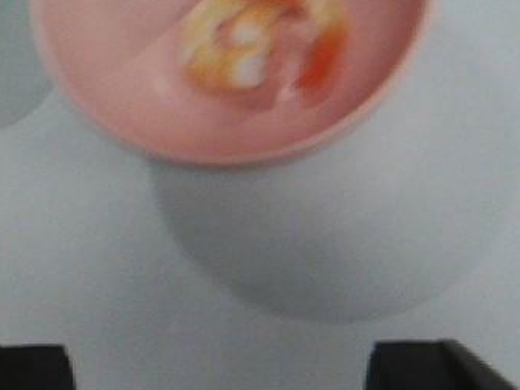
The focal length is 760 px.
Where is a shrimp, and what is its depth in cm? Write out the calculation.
Pixel: (232, 48)
Opposite edges: (181, 37), (345, 32)
Size in the image = √((345 − 181)² + (37 − 32)²) = 164 px
Actual size ≈ 6.3 cm
Depth = focal length × actual size / size in the image = 760 × 6.3 / 164 = 29.2 cm
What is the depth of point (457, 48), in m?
0.29
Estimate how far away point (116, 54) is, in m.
0.29
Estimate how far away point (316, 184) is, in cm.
28.9
